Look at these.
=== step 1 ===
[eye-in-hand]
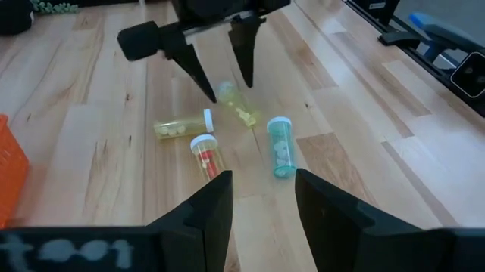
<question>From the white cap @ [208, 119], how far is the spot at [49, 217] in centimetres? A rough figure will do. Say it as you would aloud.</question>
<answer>Seventeen centimetres.</answer>
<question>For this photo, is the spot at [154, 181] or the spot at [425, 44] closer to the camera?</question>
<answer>The spot at [154, 181].</answer>
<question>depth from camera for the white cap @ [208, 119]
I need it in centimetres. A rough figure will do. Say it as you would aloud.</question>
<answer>Twenty-six centimetres.</answer>
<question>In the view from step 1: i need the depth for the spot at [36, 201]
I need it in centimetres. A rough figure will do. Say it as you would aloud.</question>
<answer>Twenty-three centimetres.</answer>
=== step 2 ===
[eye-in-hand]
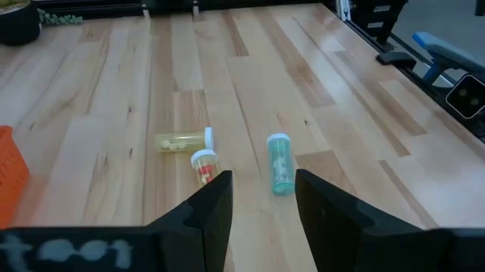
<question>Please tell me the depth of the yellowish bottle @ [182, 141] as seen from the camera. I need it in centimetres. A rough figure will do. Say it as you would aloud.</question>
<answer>Twenty-eight centimetres.</answer>
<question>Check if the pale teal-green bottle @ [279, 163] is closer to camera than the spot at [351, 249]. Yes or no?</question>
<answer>No.</answer>
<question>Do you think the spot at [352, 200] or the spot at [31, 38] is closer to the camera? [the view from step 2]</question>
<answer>The spot at [352, 200].</answer>
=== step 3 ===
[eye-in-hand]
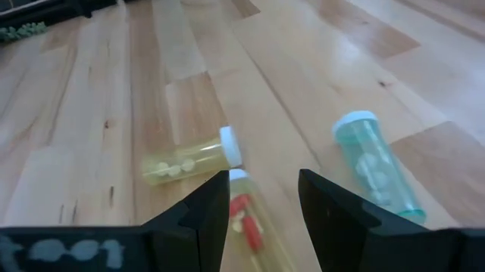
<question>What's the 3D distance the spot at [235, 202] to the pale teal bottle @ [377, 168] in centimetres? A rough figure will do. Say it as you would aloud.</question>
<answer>Eight centimetres.</answer>
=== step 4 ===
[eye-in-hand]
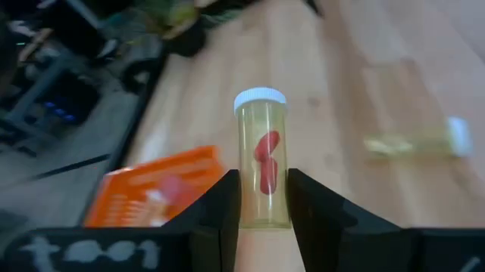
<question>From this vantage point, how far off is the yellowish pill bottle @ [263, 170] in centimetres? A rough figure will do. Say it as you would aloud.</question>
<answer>Ten centimetres.</answer>
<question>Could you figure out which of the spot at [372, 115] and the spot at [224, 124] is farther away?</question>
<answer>The spot at [224, 124].</answer>
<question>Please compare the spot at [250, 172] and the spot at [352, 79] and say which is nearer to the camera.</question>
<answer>The spot at [250, 172].</answer>
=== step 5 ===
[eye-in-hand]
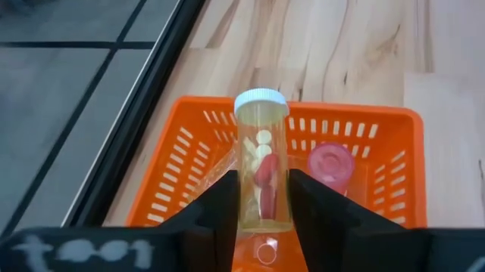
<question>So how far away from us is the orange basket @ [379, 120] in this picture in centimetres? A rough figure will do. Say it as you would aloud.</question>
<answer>Thirteen centimetres.</answer>
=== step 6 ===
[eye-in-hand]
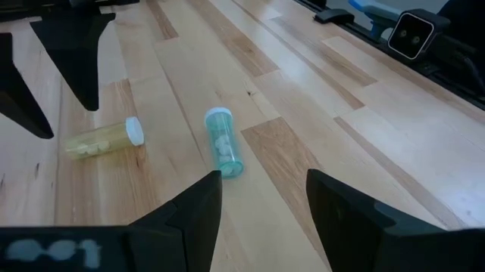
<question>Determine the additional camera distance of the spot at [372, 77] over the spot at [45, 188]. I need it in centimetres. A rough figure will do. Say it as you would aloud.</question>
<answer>Nine centimetres.</answer>
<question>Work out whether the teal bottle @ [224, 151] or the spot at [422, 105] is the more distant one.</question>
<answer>The spot at [422, 105].</answer>
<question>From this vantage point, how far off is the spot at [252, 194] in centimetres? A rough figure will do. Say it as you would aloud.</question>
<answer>Nineteen centimetres.</answer>
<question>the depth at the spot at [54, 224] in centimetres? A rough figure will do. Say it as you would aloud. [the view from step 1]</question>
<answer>Twenty-one centimetres.</answer>
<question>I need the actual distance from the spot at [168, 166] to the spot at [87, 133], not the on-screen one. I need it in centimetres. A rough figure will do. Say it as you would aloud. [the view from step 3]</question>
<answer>Eleven centimetres.</answer>
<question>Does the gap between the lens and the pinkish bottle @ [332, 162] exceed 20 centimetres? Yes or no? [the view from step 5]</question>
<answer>No.</answer>
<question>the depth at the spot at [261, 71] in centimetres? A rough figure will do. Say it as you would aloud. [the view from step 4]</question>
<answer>Thirty-five centimetres.</answer>
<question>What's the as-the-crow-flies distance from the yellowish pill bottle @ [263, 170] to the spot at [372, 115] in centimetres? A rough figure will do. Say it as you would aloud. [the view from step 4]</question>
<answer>Seventeen centimetres.</answer>
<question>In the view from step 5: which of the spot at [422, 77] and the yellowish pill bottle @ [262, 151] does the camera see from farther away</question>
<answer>The spot at [422, 77].</answer>
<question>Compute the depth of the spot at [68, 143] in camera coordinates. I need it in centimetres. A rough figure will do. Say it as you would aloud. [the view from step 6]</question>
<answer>Twenty-two centimetres.</answer>
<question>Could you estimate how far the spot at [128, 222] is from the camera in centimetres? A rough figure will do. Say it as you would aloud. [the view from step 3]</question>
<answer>Fifteen centimetres.</answer>
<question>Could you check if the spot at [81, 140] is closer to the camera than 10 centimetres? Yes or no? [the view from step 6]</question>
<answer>No.</answer>
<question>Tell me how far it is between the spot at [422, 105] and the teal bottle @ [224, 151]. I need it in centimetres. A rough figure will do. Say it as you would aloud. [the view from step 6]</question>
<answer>Twenty-one centimetres.</answer>
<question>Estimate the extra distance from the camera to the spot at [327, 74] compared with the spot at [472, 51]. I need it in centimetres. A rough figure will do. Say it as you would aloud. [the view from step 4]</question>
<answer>Seven centimetres.</answer>
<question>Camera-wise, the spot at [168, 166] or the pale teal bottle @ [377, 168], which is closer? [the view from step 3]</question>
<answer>The pale teal bottle @ [377, 168].</answer>
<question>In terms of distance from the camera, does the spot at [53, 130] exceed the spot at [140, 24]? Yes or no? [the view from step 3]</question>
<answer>No.</answer>
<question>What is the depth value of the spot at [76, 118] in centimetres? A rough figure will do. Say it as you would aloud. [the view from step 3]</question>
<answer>Twenty-four centimetres.</answer>
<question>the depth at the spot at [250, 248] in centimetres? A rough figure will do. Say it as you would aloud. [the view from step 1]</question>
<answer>Twenty centimetres.</answer>
